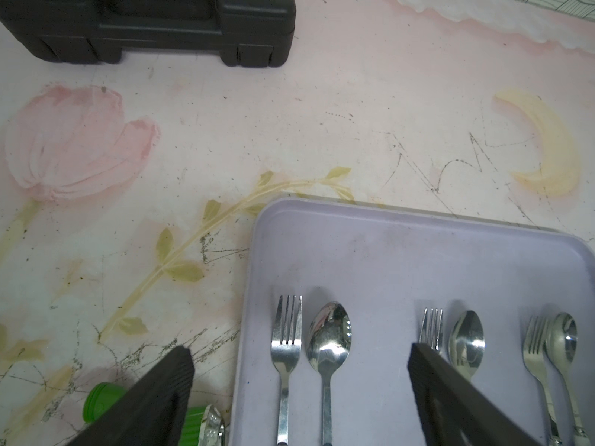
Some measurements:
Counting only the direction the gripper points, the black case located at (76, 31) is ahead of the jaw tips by 18.2 centimetres.
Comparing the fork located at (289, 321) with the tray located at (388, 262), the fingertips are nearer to the fork.
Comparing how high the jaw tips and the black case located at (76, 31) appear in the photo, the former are lower.
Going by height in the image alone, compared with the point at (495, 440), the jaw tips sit higher.
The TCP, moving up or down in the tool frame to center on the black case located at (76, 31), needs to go 12.3 centimetres up.
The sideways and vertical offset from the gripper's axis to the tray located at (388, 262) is 8.3 centimetres right and 5.5 centimetres down.
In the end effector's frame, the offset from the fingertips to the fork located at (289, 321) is 1.0 centimetres left, 7.4 centimetres down and 8.4 centimetres forward.
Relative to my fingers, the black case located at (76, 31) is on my left.
